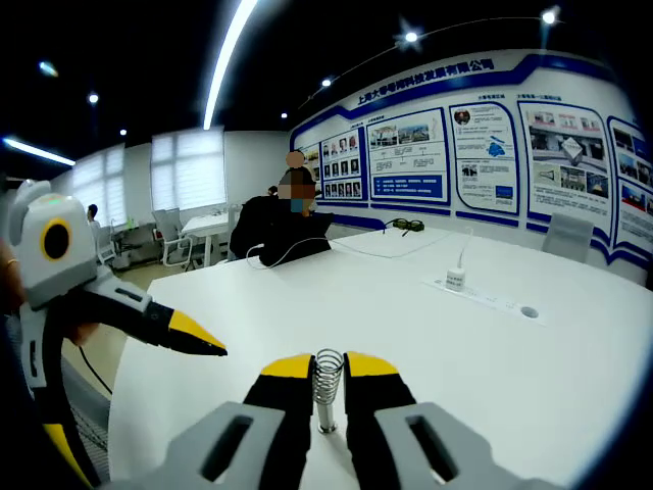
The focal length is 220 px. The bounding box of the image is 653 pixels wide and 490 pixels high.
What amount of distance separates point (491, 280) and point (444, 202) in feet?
6.26

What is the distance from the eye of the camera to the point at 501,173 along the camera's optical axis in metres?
1.38

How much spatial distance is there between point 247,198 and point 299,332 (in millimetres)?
4568

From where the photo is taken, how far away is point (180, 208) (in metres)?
3.56

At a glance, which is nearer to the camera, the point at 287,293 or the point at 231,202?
the point at 287,293

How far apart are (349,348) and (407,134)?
2.54 meters

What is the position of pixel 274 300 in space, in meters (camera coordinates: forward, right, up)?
(0.384, -0.103, -0.090)

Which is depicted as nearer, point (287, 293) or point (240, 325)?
point (240, 325)

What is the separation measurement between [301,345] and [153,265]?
4610mm

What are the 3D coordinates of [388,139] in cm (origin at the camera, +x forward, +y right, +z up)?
(235.6, 72.7, 141.7)

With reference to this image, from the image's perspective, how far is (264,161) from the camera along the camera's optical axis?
14.219 feet

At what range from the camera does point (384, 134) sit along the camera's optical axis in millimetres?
2385

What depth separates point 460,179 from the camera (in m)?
1.76

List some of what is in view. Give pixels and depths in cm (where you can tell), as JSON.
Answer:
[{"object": "small steel spring", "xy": [327, 374]}, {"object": "metal pin", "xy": [324, 417], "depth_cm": 12.8}]

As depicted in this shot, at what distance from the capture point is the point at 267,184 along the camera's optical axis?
447.5 centimetres

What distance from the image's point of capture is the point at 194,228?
65.09 inches

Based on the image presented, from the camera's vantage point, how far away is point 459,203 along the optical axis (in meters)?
1.85

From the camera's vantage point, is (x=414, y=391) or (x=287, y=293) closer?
(x=414, y=391)
